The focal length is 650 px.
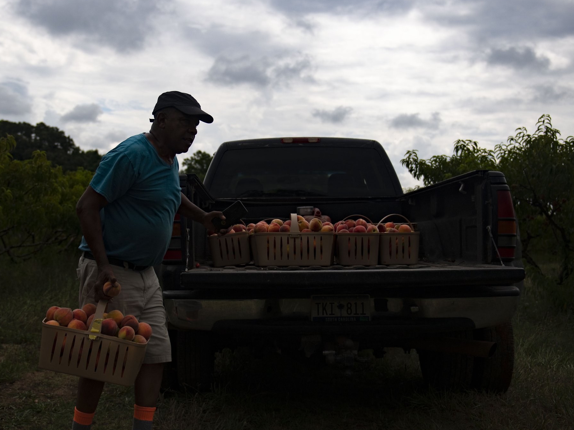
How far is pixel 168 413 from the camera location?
399 cm

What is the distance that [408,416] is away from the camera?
4.12 meters

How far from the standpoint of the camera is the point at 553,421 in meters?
3.72

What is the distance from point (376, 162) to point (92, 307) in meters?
3.25

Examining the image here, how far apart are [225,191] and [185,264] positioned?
1825mm

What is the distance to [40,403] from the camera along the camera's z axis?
14.4ft

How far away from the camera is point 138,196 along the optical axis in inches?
125

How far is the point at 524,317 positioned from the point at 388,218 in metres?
3.14

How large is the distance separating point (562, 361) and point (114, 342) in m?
3.86

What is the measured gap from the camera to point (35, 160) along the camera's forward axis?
28.3 ft

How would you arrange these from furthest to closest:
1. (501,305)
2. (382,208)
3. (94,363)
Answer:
(382,208) > (501,305) > (94,363)

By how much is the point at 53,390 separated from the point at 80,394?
181 cm

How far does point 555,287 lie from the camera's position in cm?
777

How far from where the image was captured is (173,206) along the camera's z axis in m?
3.32

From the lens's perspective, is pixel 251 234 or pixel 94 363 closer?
pixel 94 363

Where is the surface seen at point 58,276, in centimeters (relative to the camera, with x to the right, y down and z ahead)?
(-337, 91, 951)

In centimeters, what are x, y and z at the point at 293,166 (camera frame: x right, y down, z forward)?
(6, -43, 570)

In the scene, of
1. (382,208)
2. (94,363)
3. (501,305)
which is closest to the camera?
(94,363)

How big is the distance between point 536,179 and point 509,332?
152 inches

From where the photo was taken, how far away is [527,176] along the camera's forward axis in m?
7.74

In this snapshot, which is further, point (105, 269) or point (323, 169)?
point (323, 169)

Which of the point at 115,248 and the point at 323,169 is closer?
the point at 115,248

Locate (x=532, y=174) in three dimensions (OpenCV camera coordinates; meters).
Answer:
(2.87, -0.48, 7.63)
